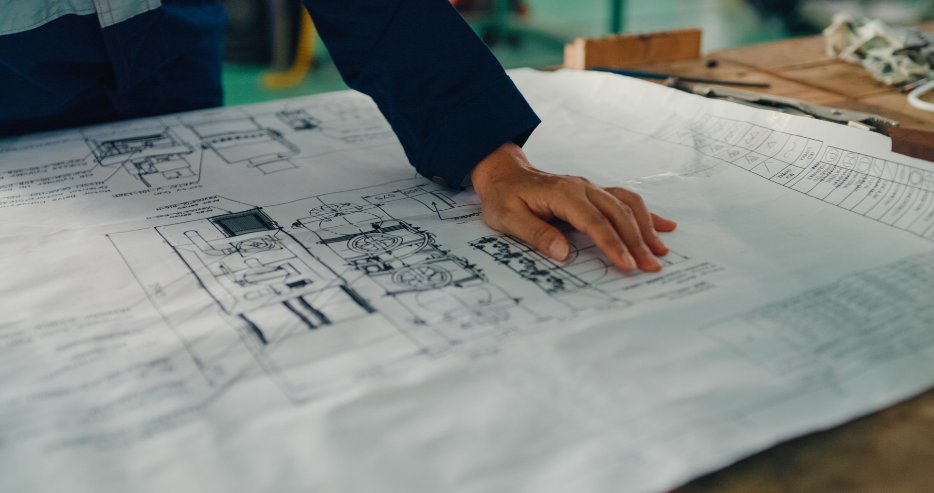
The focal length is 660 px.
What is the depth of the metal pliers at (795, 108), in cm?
73.4
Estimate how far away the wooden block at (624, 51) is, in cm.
101.7
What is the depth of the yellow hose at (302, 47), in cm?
252.9
